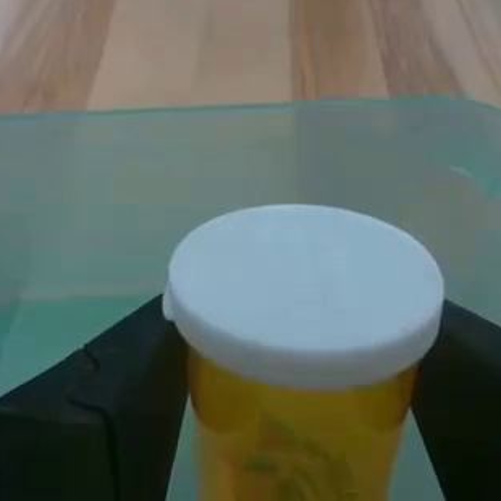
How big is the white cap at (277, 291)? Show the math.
Actual size ≈ 4.0 cm
Opposite edges: (171, 274), (439, 319)
Size in the image = sqrt((439 - 171)^2 + (319 - 274)^2) = 272 px
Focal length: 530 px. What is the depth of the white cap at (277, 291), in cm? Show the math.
Distance from the camera = focal length * actual size / size in the image = 530 * 4.0 / 272 = 7.8 cm
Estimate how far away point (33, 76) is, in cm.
23.2
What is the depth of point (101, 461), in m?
0.057
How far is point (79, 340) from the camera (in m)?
0.154
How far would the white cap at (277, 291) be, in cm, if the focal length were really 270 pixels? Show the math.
Distance from the camera = focal length * actual size / size in the image = 270 * 4.0 / 272 = 4.0 cm
